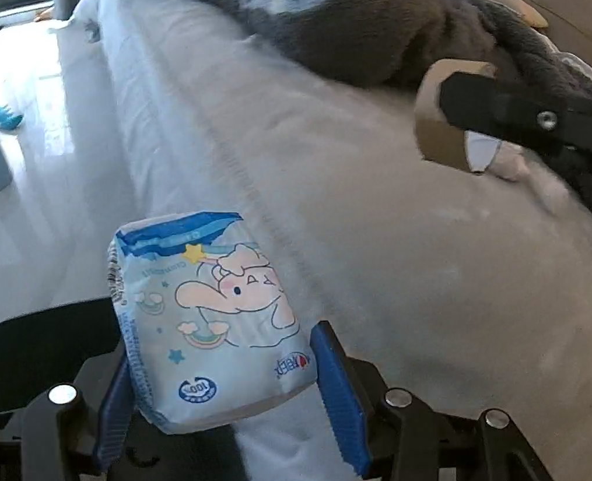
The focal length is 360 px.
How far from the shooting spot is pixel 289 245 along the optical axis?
187 millimetres

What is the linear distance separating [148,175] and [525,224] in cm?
35.5

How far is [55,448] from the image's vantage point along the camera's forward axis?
48 millimetres

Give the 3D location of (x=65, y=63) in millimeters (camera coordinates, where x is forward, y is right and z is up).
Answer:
(986, -807, 656)

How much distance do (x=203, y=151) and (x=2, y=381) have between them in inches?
11.16

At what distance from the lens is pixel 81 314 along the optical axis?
27.1 centimetres

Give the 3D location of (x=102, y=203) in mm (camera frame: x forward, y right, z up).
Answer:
(668, -402, 79)

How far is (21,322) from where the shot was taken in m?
0.241

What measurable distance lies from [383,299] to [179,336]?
0.106m

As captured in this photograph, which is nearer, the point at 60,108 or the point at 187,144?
the point at 187,144

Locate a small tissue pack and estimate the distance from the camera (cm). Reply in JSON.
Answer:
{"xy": [212, 320], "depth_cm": 9.5}

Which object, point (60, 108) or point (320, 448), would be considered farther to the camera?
point (60, 108)

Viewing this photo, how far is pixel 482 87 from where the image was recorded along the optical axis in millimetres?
86

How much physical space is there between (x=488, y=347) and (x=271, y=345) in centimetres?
12.7

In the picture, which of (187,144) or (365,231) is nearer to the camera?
(365,231)

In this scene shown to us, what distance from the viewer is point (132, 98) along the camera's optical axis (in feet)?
1.289

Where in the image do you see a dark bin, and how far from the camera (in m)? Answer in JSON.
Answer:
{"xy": [116, 478], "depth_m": 0.368}

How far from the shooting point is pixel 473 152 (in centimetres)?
11.5

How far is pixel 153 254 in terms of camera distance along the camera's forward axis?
0.338 feet
